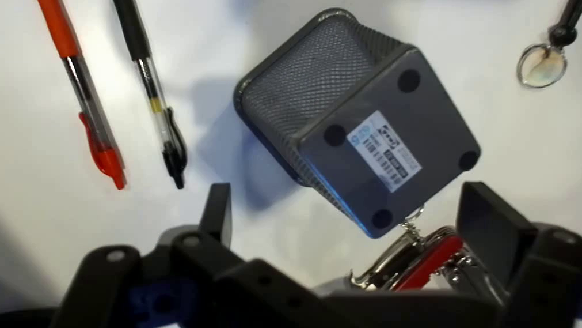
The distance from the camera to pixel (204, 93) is 270 mm.
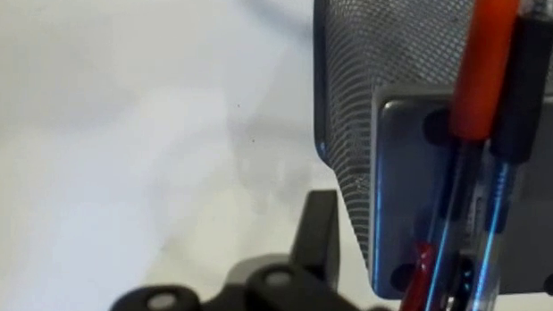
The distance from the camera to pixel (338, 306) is 105 mm.
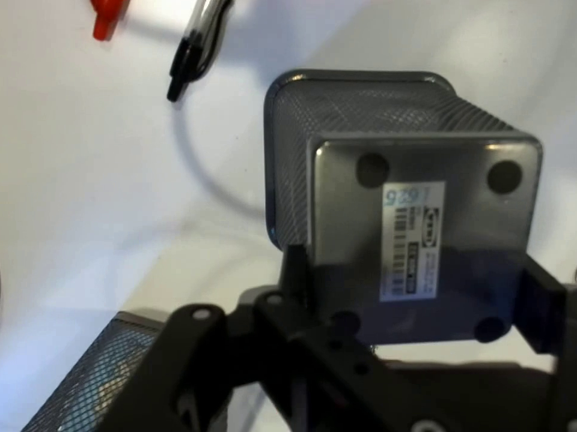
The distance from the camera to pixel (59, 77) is 213 mm.
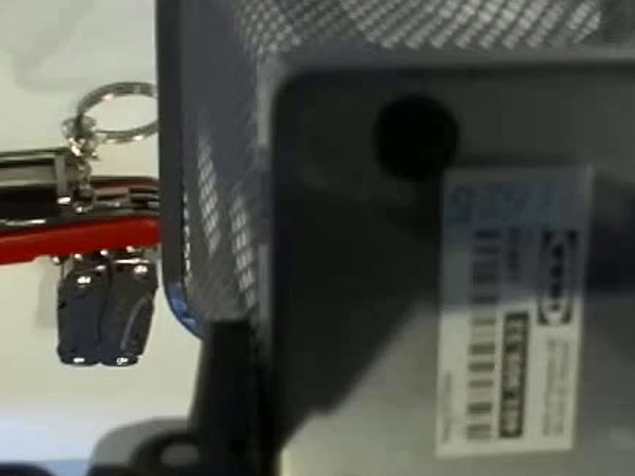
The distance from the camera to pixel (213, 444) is 120 mm.
